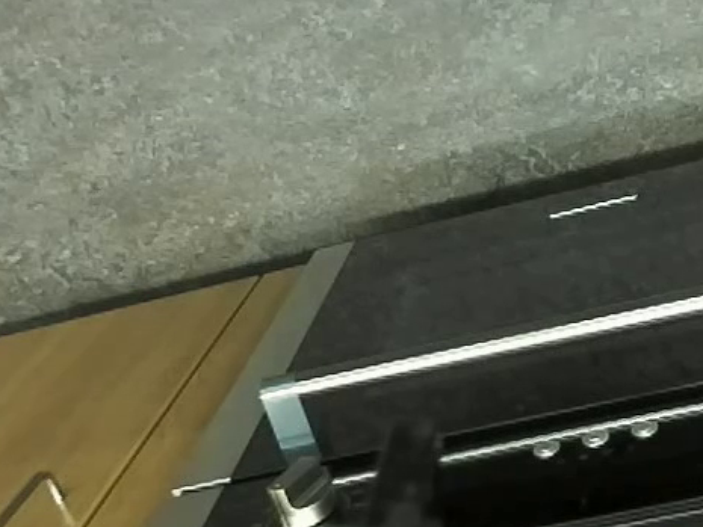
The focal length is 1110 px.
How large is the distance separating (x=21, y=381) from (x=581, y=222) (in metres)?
0.624

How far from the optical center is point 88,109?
1391 millimetres

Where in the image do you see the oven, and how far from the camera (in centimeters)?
(593,258), 84.6 centimeters

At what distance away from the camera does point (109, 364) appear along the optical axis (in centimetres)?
118.2

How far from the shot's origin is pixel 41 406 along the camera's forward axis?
3.707 feet

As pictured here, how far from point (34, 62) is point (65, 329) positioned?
0.316 meters

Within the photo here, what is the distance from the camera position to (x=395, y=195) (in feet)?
4.369

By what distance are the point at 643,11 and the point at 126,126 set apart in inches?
24.53

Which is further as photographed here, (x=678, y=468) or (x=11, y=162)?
(x=11, y=162)

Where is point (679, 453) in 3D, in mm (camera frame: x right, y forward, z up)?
(189, 618, -110)

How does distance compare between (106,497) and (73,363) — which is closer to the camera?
(106,497)

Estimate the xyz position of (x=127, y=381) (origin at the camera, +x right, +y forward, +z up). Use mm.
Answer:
(-212, 1112, -115)

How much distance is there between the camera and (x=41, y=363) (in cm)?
126.3

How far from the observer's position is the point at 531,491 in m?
0.639

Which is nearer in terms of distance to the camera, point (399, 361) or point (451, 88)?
point (399, 361)

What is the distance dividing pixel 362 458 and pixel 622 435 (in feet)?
0.604

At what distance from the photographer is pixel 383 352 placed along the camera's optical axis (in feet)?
2.511

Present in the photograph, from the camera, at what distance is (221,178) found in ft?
4.533
